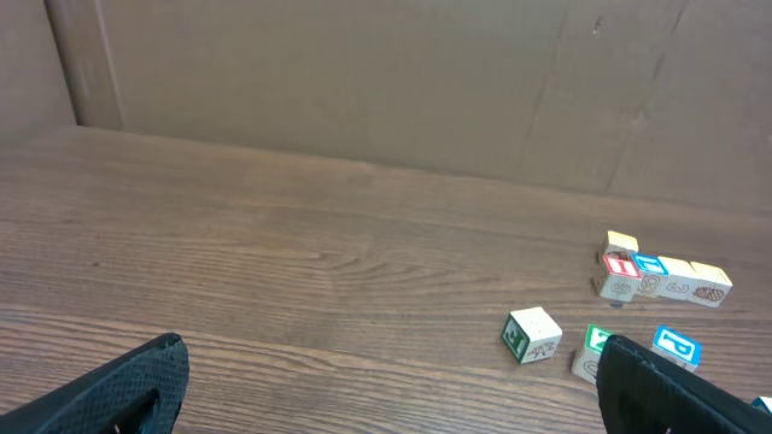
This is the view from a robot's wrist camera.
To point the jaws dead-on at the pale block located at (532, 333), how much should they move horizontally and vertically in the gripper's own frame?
right 11.0 cm and down 13.7 cm
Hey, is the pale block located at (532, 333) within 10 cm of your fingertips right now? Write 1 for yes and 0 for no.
0
